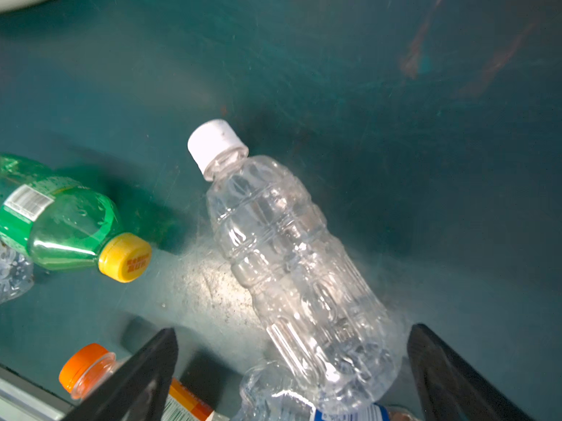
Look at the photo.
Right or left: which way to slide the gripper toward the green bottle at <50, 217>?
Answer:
left
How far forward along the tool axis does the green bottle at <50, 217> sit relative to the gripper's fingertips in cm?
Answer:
8.4
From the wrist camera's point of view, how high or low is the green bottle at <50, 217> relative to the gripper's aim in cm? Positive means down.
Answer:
-0.3
